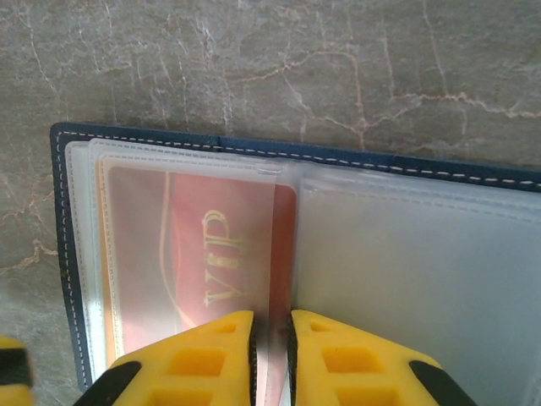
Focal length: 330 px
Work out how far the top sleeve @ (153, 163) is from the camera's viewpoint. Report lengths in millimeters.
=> 92 mm
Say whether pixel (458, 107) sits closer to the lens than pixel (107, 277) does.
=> Yes
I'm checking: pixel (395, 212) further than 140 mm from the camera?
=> No
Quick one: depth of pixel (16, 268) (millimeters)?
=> 130 mm
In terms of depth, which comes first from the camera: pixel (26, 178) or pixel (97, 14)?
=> Pixel (97, 14)
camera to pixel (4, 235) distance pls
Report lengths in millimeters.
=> 128 mm
